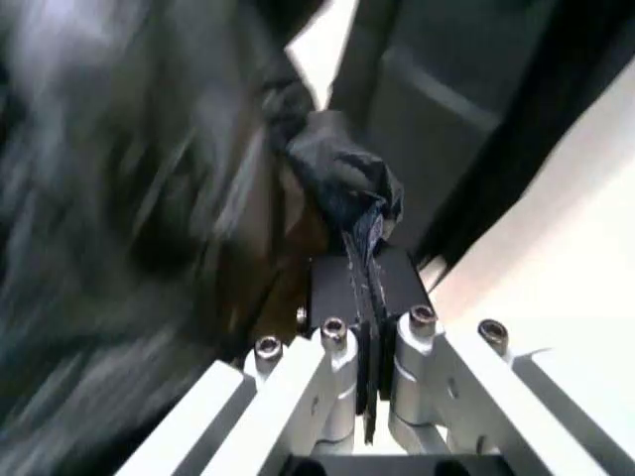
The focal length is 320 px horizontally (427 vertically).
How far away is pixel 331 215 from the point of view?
12.7cm

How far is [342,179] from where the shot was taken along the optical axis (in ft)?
0.404

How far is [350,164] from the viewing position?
12.3 centimetres

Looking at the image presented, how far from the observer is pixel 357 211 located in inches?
4.89

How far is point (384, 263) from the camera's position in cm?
11.3

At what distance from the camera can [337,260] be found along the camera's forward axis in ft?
0.385
